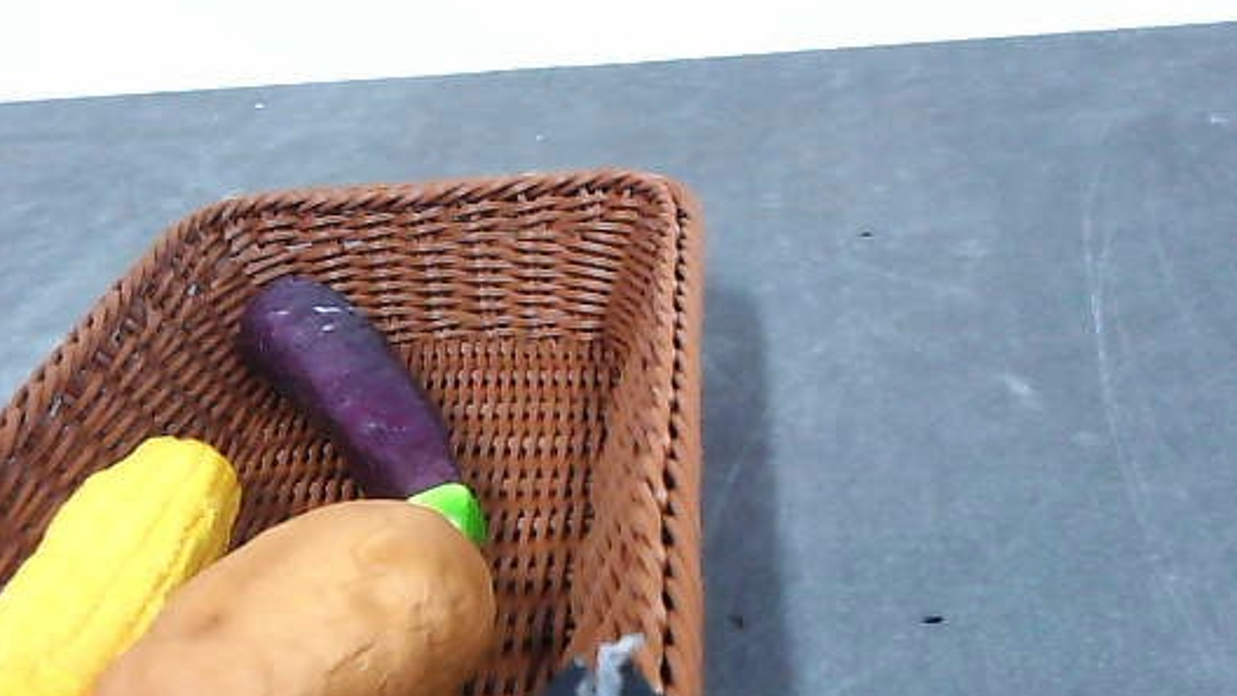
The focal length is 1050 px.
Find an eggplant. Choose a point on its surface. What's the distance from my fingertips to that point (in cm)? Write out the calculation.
Where the fingertips would meet: at (610, 683), depth ~ 13.4 cm
Eggplant: at (350, 390), depth ~ 31.2 cm
Forward = object depth - fingertip depth = 31.2 - 13.4 = 17.8 cm
Right of the fingertips ~ -7.7 cm
Down from the fingertips ~ -5.2 cm
Straight-line distance = sqrt(forward**2 + right**2 + down**2) = sqrt(17.8**2 + (-7.7)**2 + (-5.2)**2) = 20.1 cm
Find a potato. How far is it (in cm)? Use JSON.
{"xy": [291, 659], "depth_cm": 20.6}
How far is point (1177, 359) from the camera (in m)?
0.37
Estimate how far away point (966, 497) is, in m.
0.33
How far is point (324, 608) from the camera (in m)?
0.21
